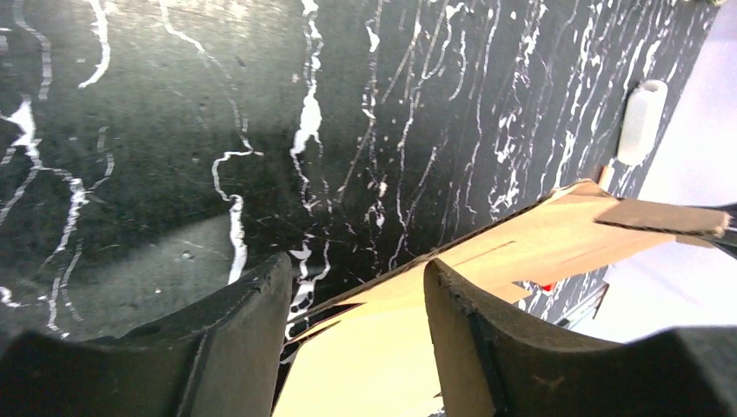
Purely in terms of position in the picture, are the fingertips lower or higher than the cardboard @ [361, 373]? higher
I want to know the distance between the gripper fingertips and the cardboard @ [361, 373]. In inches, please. 6.7
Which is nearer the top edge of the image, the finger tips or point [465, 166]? point [465, 166]
